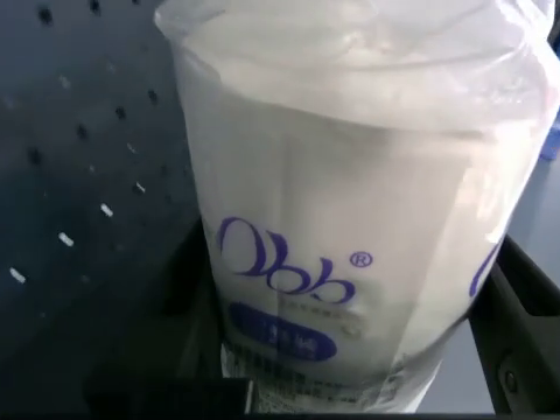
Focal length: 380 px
At what distance from the camera does the spot at (x=79, y=26) appear?
Answer:
Roughly 17.4 cm from the viewpoint.
Depth reading at the spot at (x=16, y=375)?
Answer:
I'd estimate 18.3 cm.
Which sits further from the lens, the spot at (x=11, y=142) or the spot at (x=82, y=208)?
Answer:
That would be the spot at (x=82, y=208).
How far away does the spot at (x=53, y=201) sit from the point where this was shot?
Answer:
18.8 cm, roughly.
Is the spot at (x=42, y=212) in excess of 30 cm from the lens?
Answer:
no
In this picture, how far from the camera is the spot at (x=462, y=347)?
Answer:
It's 18.7 cm away.
